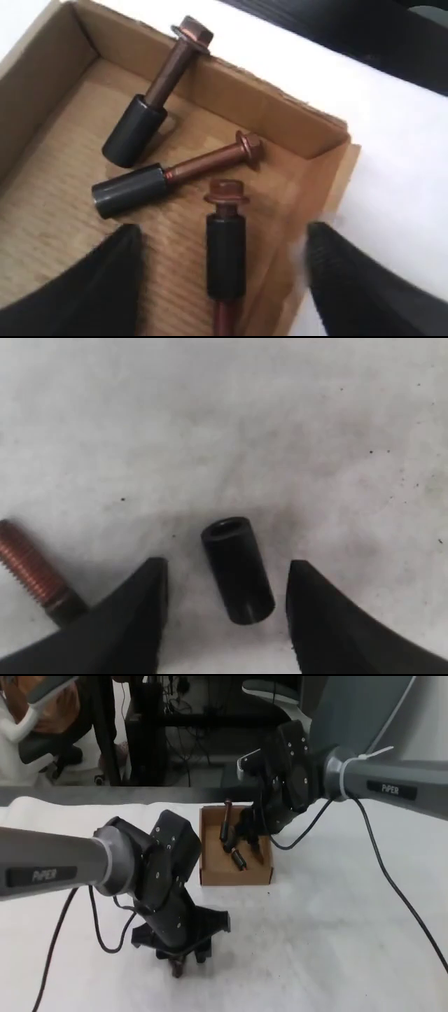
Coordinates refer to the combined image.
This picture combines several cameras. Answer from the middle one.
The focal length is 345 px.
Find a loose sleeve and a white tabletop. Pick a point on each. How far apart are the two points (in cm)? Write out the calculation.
Loose sleeve: pixel (238, 569), depth ≈ 11.1 cm
White tabletop: pixel (294, 414), depth ≈ 12.7 cm
Offset across the image ≈ 5.7 cm
Depth offset = 12.7 - 11.1 = 1.6 cm
Total distance = sqrt(offset across the image^2 + depth offset^2) = sqrt(5.7^2 + 1.6^2) = 5.9 cm
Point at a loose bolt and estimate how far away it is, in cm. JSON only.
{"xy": [32, 565], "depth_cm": 10.4}
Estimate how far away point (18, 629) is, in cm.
11.1
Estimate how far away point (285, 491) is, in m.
0.131
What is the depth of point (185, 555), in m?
0.123
